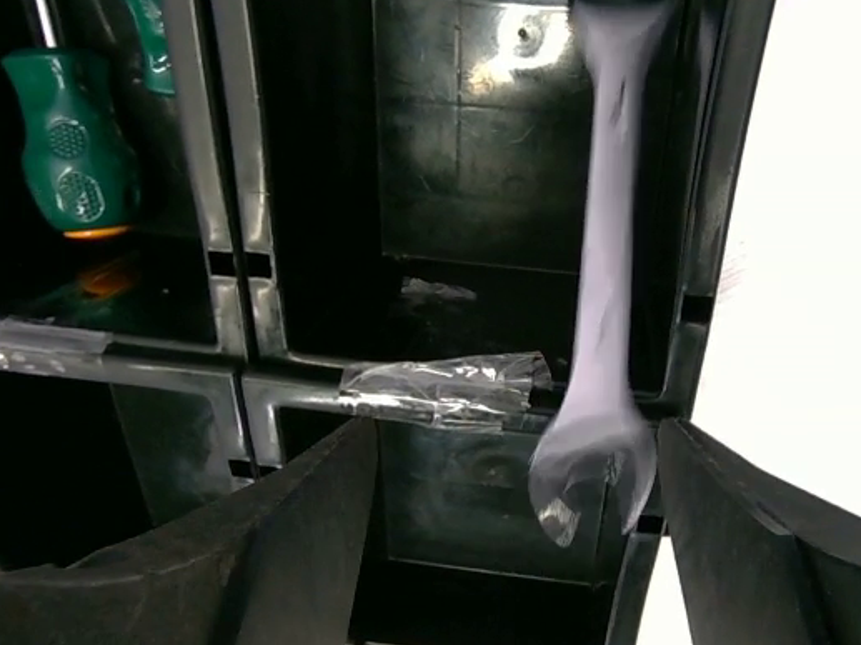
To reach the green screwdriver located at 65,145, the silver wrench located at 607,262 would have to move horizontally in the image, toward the left.
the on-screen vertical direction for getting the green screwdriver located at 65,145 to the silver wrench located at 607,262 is down
